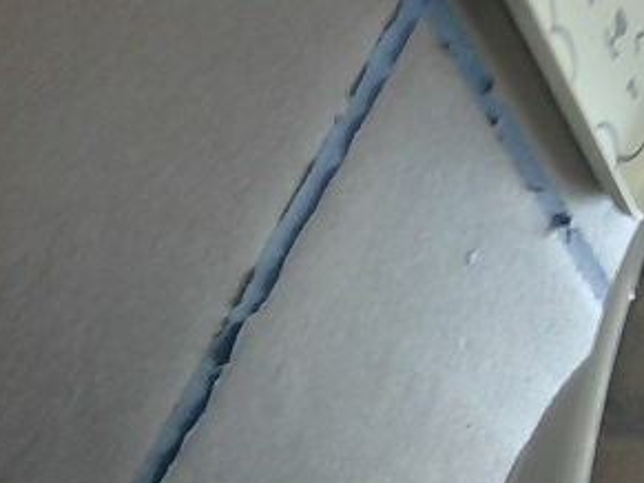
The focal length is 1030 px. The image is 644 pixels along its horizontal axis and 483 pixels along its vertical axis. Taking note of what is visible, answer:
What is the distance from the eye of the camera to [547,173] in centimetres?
34.0

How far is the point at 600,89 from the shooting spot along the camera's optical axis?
1.160ft

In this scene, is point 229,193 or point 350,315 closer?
point 229,193

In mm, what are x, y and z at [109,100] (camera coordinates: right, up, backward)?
(-41, 27, -207)

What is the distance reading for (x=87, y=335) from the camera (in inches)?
8.34

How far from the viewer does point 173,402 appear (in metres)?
0.231

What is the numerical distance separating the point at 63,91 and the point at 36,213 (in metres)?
0.023

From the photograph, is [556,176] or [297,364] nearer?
[297,364]

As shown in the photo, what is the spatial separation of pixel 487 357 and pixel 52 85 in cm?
18.0

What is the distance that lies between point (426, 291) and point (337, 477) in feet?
0.193

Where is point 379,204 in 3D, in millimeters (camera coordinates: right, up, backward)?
(15, 10, -275)

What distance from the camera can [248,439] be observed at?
0.251m

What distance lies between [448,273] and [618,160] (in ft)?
0.352

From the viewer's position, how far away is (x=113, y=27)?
0.205m

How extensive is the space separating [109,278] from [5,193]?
1.14 inches

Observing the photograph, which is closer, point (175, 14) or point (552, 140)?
point (175, 14)

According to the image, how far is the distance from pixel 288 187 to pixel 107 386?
0.064 meters

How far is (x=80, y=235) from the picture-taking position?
207 mm

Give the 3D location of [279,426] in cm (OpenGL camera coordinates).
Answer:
(-1.0, -4.6, -25.8)

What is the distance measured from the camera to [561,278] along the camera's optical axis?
1.178 feet

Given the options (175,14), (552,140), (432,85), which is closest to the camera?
(175,14)

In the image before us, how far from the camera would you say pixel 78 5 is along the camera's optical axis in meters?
0.199

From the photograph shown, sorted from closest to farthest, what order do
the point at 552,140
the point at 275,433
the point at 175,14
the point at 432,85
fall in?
the point at 175,14 → the point at 275,433 → the point at 432,85 → the point at 552,140
